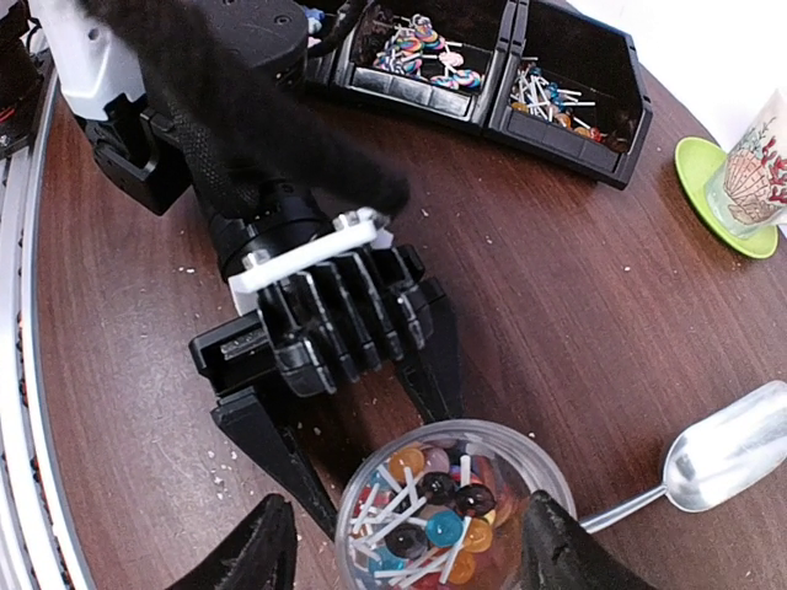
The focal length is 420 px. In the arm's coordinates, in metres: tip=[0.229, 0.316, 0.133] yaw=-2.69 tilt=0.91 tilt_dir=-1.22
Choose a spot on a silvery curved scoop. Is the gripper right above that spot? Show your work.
Silvery curved scoop: pixel (731, 449)
Where the gripper would land: (389, 509)
Error right in the picture ≈ 0.216 m
Error up in the picture ≈ 0.004 m
Picture right, in the arm's axes = (cos(yaw), sin(yaw)) = (cos(-2.69), sin(-2.69)) = (-0.900, -0.436)
Picture up, in the arm's axes = (-sin(yaw), cos(yaw)) = (0.436, -0.900)
Move = error right * picture right + error up * picture up = 0.216 * (-0.900, -0.436) + 0.004 * (0.436, -0.900) = (-0.193, -0.098) m
Goal = tip + move = (0.229, 0.316) + (-0.193, -0.098) = (0.036, 0.218) m
Distance to move = sqrt((-0.193)^2 + (-0.098)^2) = 0.216 m
Lined up (within 0.02 m)? 0.216 >= 0.02, so no
